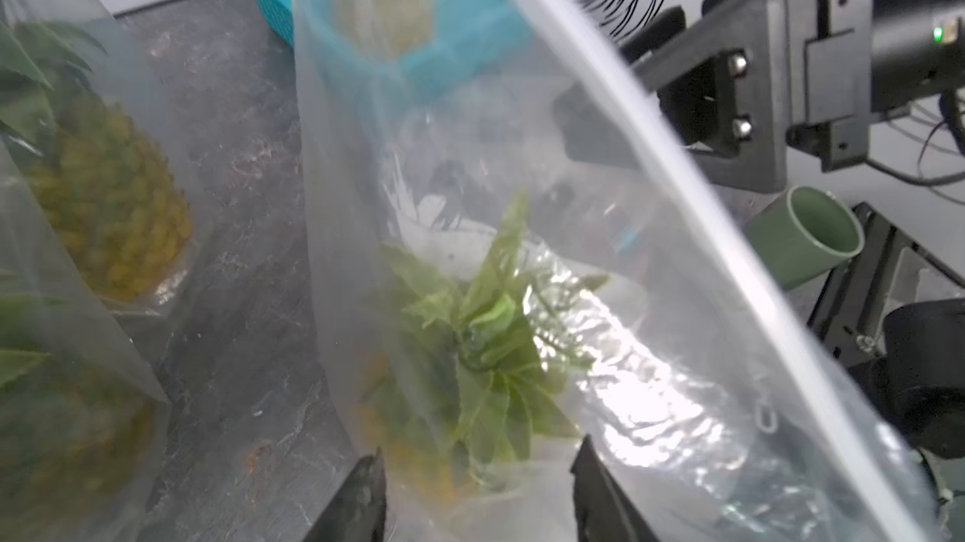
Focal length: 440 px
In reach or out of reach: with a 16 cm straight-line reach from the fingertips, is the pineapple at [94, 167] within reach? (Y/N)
N
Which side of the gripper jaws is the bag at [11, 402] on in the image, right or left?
left
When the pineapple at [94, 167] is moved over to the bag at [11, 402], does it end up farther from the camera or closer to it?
closer
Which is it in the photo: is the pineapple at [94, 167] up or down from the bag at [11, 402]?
up
